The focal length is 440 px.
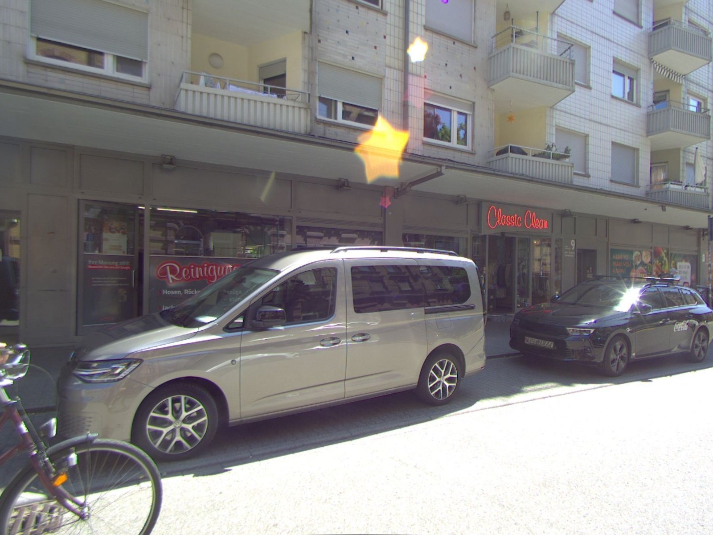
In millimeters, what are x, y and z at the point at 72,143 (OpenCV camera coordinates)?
(-4945, -2081, 7754)

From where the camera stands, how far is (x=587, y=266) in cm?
1575

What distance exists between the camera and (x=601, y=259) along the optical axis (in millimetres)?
15471

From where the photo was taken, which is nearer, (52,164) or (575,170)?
(52,164)

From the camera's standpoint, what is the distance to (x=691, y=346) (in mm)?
8438

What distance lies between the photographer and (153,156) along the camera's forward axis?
8.37 m

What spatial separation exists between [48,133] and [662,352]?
11.9 m

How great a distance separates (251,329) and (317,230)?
37.3 feet

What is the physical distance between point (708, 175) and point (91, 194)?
2254cm

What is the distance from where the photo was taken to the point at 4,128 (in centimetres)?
713

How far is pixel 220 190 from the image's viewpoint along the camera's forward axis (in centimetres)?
900

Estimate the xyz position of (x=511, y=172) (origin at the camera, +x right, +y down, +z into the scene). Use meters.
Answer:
(3.65, -2.15, 10.26)

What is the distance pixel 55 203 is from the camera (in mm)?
7635

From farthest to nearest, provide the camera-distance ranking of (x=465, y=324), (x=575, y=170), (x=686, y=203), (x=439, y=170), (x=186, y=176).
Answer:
(x=686, y=203) → (x=575, y=170) → (x=439, y=170) → (x=186, y=176) → (x=465, y=324)

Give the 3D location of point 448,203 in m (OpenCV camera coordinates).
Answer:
(2.53, -1.70, 11.99)

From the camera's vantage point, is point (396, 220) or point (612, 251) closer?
point (396, 220)

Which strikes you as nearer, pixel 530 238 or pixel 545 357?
pixel 545 357

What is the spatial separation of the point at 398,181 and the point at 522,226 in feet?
16.1

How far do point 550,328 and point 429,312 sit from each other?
11.1ft

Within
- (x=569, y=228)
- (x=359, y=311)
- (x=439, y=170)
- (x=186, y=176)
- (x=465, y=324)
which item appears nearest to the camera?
(x=359, y=311)

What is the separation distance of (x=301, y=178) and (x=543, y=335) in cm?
587

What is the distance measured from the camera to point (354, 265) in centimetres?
476

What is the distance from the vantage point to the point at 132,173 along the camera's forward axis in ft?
26.9
